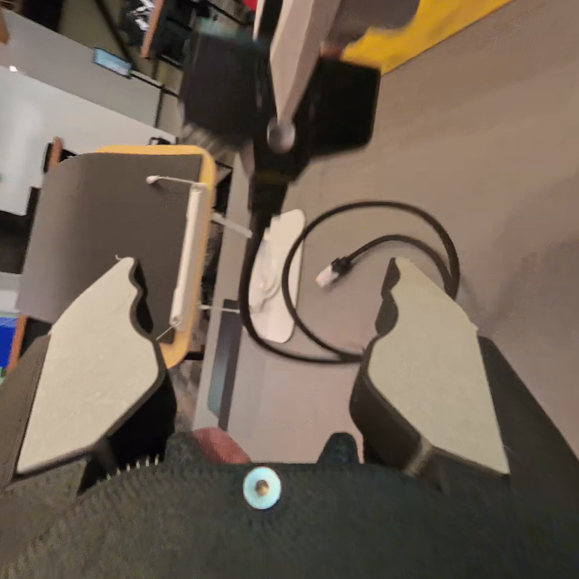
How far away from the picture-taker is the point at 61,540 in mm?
42

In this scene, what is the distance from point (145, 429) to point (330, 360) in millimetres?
360

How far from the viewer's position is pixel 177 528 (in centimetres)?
4.5

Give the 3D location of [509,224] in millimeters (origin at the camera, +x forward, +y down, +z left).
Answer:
(270, -55, -181)

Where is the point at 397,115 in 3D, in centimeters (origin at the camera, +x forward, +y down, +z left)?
(37.6, -21.3, -12.8)

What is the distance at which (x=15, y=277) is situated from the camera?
3.433 m

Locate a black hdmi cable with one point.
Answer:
(392, 238)

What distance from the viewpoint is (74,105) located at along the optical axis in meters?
3.763

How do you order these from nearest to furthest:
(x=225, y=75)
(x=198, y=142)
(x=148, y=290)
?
(x=225, y=75)
(x=148, y=290)
(x=198, y=142)

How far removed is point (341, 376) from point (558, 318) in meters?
0.221

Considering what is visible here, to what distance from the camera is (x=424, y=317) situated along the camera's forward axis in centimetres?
9.3

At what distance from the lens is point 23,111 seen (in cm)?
344.6

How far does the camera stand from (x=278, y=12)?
0.138 m

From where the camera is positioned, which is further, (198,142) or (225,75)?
(198,142)

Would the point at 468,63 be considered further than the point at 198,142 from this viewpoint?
No

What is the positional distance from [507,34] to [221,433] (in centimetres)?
40.4

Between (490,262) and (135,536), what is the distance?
309mm

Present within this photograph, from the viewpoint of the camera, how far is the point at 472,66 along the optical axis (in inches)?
12.23
